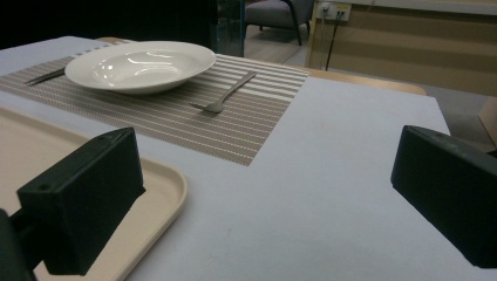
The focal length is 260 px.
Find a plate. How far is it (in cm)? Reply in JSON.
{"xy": [137, 67], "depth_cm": 43.3}
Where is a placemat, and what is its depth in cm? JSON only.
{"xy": [226, 135], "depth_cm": 28.8}
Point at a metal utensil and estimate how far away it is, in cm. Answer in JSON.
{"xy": [55, 73], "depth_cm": 42.6}
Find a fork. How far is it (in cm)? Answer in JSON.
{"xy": [215, 108], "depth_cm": 33.5}
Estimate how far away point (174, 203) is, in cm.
20.2
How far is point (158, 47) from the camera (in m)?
0.459
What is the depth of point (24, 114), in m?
0.290
